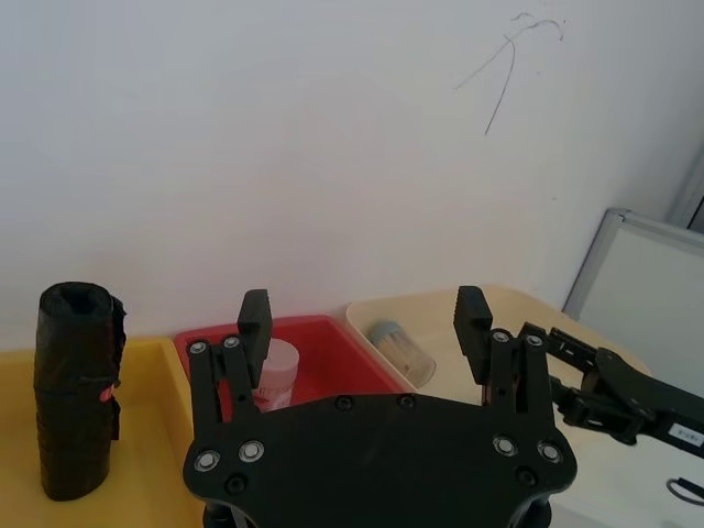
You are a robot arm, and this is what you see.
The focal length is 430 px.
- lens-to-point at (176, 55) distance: 32.6 cm
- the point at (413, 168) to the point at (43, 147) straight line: 36.8 cm
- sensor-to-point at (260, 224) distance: 42.2 cm
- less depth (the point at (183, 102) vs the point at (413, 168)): the point at (183, 102)
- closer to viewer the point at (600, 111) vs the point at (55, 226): the point at (55, 226)
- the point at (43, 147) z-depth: 29.4 cm
